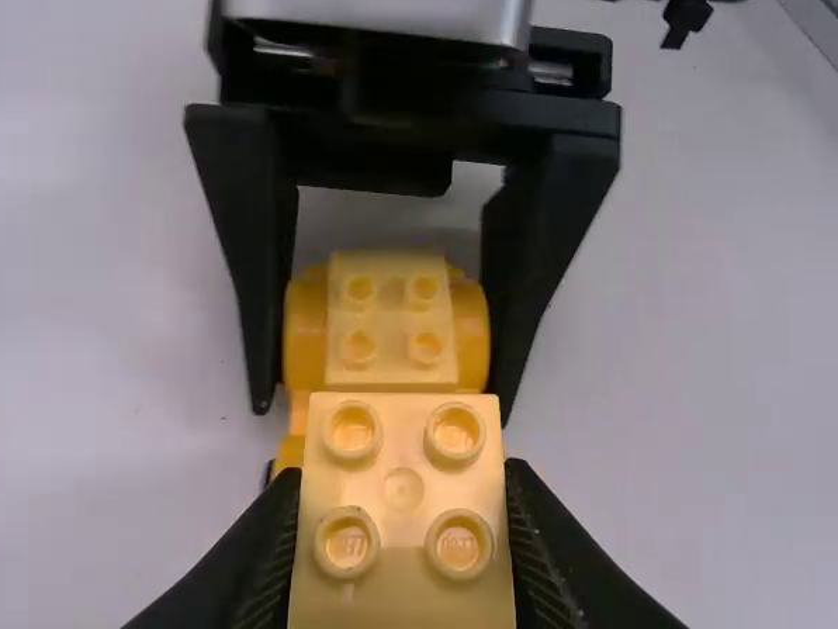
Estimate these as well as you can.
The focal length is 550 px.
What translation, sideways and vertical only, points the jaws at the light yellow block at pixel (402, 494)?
left 0.0 centimeters; up 1.0 centimeters
